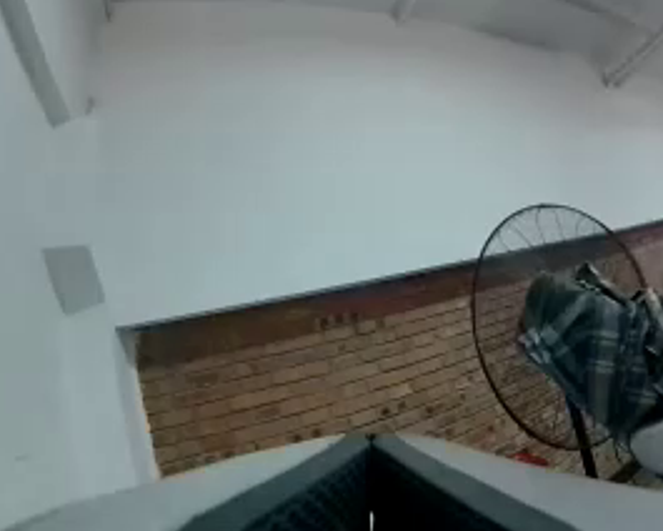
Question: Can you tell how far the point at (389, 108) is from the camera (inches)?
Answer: 72.4 inches

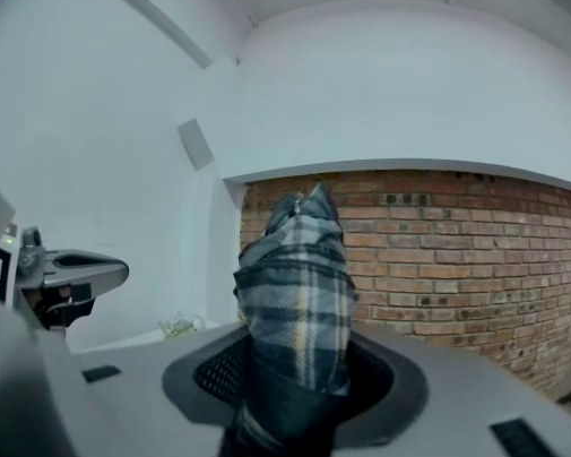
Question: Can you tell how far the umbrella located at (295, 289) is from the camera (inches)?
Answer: 2.8 inches

